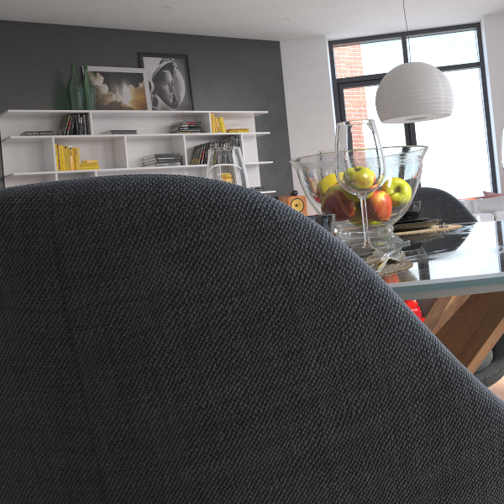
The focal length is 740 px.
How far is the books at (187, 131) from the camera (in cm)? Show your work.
Edges: (170, 131), (201, 130)
True size: about 34.3 cm
Size in pixels = sqrt((201 - 170)^2 + (131 - 130)^2) = 31 px
Depth = focal length * true size / size in pixels = 740 * 34.3 / 31 = 818.8 cm
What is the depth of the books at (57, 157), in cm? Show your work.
Edges: (56, 144), (59, 170)
True size: about 25.8 cm
Size in pixels = sqrt((59 - 56)^2 + (170 - 144)^2) = 26 px
Depth = focal length * true size / size in pixels = 740 * 25.8 / 26 = 734.3 cm
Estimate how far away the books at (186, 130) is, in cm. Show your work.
Edges: (170, 130), (201, 129)
True size: about 35.4 cm
Size in pixels = sqrt((201 - 170)^2 + (130 - 129)^2) = 31 px
Depth = focal length * true size / size in pixels = 740 * 35.4 / 31 = 845.0 cm
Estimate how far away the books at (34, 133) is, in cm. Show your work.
Edges: (20, 134), (53, 133)
True size: about 32.7 cm
Size in pixels = sqrt((53 - 20)^2 + (134 - 133)^2) = 33 px
Depth = focal length * true size / size in pixels = 740 * 32.7 / 33 = 733.3 cm
